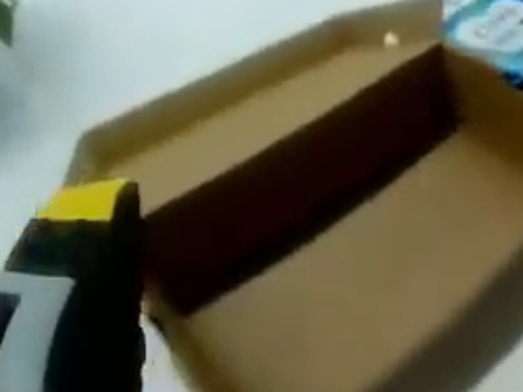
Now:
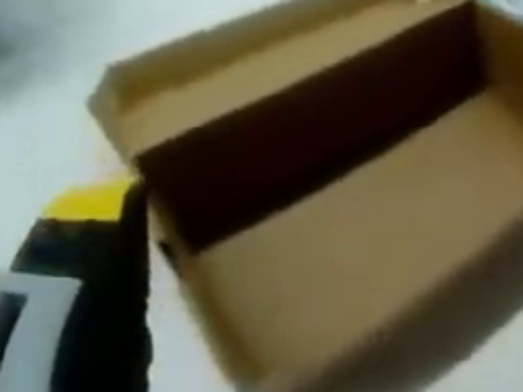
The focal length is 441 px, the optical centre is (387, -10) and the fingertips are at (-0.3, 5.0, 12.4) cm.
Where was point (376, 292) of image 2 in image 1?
[370, 343]
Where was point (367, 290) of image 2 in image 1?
[361, 342]
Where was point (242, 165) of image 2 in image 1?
[223, 229]
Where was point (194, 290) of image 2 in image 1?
[187, 357]
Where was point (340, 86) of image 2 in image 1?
[313, 141]
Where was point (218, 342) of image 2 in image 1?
out of view
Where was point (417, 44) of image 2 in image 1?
[387, 93]
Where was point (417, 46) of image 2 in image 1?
[387, 95]
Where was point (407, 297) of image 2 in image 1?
[402, 343]
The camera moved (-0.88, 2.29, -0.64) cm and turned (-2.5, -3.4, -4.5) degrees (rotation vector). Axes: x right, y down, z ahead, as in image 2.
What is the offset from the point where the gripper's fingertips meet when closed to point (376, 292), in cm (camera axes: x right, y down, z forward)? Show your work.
Match in image 1: (370, 343)
Lens distortion: too large to triangulate
Depth ≈ 23.0 cm
Right of the camera ≈ -0.7 cm
Down from the camera ≈ 19.1 cm
From the fingertips = (right, down, depth) - fingertips = (-0.7, 19.1, 23.0) - (-0.3, 5.0, 12.4) = (-0.4, 14.1, 10.6) cm
Between the fingers? no
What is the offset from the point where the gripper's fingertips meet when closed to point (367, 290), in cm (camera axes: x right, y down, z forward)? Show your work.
Match in image 1: (361, 342)
Lens distortion: too large to triangulate
Depth ≈ 23.1 cm
Right of the camera ≈ -1.3 cm
Down from the camera ≈ 19.0 cm
From the fingertips = (right, down, depth) - fingertips = (-1.3, 19.0, 23.1) - (-0.3, 5.0, 12.4) = (-1.0, 14.0, 10.7) cm
Between the fingers? no
